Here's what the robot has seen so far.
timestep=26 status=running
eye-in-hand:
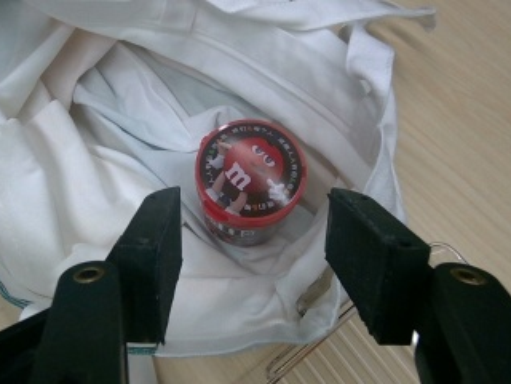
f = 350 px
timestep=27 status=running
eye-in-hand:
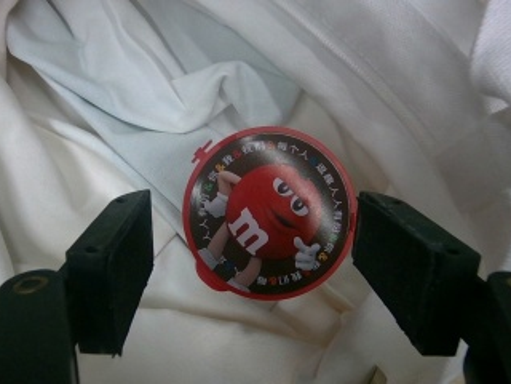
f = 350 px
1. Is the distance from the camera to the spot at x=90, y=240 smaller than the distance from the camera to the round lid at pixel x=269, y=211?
yes
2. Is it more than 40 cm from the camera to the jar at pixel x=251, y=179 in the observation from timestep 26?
no
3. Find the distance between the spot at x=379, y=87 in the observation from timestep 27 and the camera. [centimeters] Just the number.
14
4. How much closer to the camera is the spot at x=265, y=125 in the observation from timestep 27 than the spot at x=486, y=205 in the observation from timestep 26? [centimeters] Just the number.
10
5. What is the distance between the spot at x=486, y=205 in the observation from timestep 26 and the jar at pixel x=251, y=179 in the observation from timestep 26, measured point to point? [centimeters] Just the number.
21
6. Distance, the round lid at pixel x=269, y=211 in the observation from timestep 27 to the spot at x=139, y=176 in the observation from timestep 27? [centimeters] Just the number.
9
